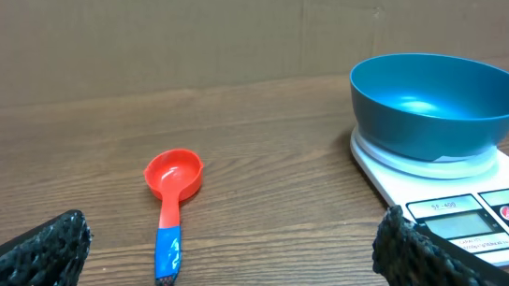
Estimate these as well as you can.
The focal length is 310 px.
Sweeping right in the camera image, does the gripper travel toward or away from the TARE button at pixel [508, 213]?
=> toward
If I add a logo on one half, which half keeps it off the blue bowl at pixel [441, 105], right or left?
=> left
